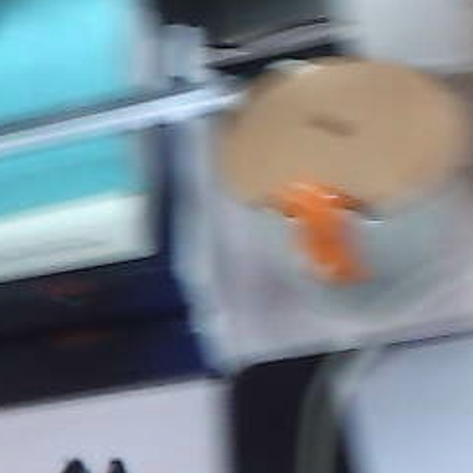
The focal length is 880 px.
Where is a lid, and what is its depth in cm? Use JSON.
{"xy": [375, 130], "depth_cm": 38.0}
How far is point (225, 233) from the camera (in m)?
0.434
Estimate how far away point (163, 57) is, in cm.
46.3
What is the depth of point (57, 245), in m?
0.400
